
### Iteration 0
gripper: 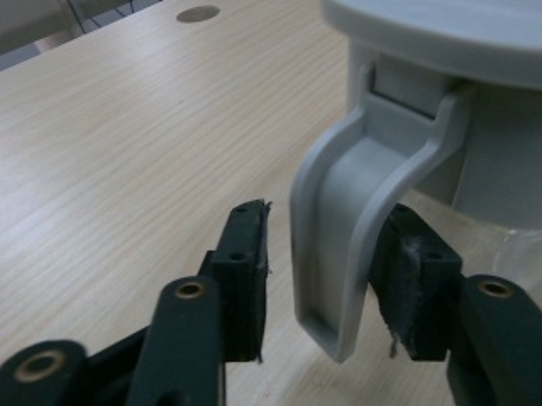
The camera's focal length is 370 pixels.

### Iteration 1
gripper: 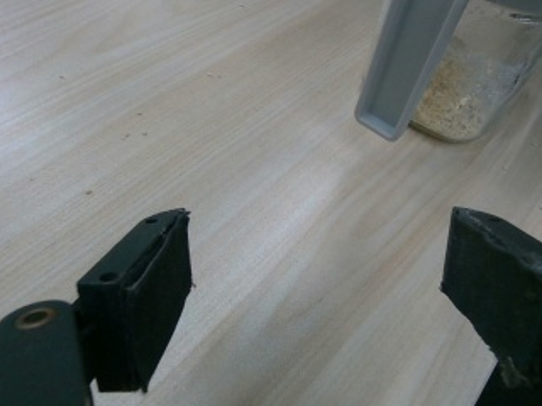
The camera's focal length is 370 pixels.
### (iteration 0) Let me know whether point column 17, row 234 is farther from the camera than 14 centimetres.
yes

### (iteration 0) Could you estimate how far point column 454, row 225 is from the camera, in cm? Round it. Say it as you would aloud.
seventeen centimetres

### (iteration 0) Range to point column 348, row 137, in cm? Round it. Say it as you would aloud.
nine centimetres

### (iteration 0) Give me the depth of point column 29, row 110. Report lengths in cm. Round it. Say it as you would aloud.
twenty-nine centimetres

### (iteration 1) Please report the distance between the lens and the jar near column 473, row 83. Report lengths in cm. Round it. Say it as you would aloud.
fifteen centimetres

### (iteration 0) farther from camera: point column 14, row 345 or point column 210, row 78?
point column 210, row 78

